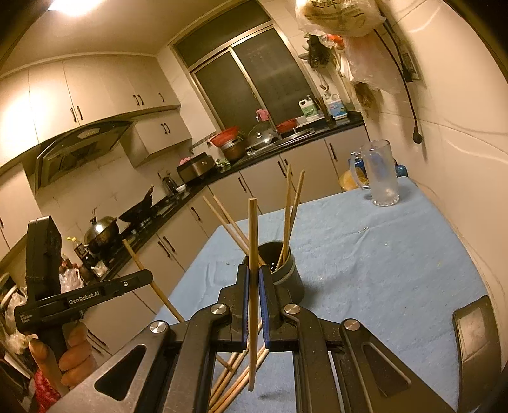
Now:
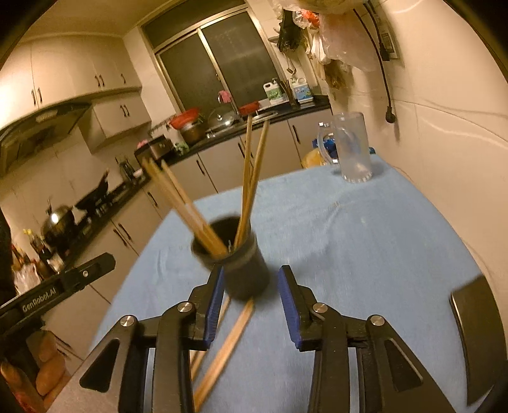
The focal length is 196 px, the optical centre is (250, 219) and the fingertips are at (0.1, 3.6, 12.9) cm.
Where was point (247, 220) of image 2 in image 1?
[288, 243]
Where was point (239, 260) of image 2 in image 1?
[280, 277]
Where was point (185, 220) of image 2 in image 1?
[235, 239]
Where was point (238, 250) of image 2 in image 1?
[279, 269]
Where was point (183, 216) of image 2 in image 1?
[232, 235]
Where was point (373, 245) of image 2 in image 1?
[393, 266]
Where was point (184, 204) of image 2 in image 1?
[228, 224]
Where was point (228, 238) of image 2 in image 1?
[272, 261]
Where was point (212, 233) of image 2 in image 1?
[258, 254]
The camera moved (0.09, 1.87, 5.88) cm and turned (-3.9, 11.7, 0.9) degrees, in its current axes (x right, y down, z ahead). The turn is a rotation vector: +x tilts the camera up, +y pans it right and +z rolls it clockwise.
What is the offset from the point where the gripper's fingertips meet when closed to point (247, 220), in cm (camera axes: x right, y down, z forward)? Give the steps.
Match in image 1: (288, 243)
Lens distortion: too large to triangulate
Estimated depth ≈ 22.2 cm
Right of the camera = (x - centre x) * depth / focal length = (247 - 250) * 22.2 / 196 = -0.3 cm
Down from the camera = (y - centre y) * depth / focal length = (220 - 219) * 22.2 / 196 = 0.1 cm
Offset = (right, down, depth) - fingertips = (-0.3, 0.1, 22.2) - (0.1, 3.6, 12.9) = (-0.4, -3.5, 9.3) cm
Between the fingers? no
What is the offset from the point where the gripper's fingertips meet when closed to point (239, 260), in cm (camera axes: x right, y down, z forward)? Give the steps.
Match in image 1: (280, 277)
Lens distortion: small
With the camera's turn undone = (280, 277) rotated by (3.9, -11.7, -0.9) degrees = (240, 262)
Shift in y = 262 - 260 = 2 px, too small to triangulate
Estimated depth ≈ 22.2 cm
Right of the camera = (x - centre x) * depth / focal length = (239 - 250) * 22.2 / 196 = -1.2 cm
Down from the camera = (y - centre y) * depth / focal length = (260 - 219) * 22.2 / 196 = 4.6 cm
Offset = (right, down, depth) - fingertips = (-1.2, 4.6, 22.2) - (0.1, 3.6, 12.9) = (-1.3, 1.0, 9.3) cm
Between the fingers? no
